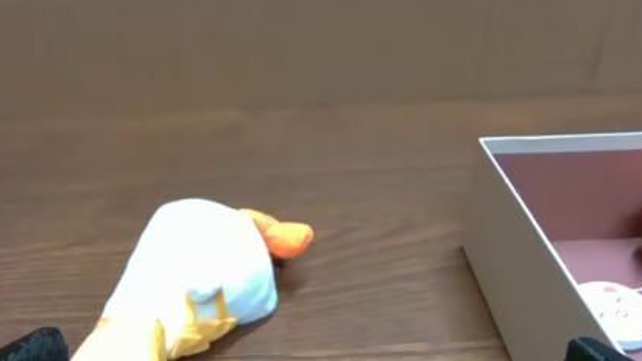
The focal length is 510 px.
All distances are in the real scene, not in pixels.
1. Find the distance between pixel (x=223, y=77) and pixel (x=232, y=280).
approx. 35.6 centimetres
2. Find the distance between pixel (x=494, y=316) and pixel (x=515, y=105).
approx. 35.6 centimetres
3. Find the distance between pixel (x=61, y=269) and pixel (x=109, y=0).
approx. 30.9 centimetres
4. Determine whether pixel (x=109, y=0) or pixel (x=232, y=280) is closer to the camera.
pixel (x=232, y=280)
5. I'd like the distance from the camera to pixel (x=515, y=105).
approx. 60.5 centimetres
6. Let me know the depth of pixel (x=494, y=316).
approx. 32.1 centimetres
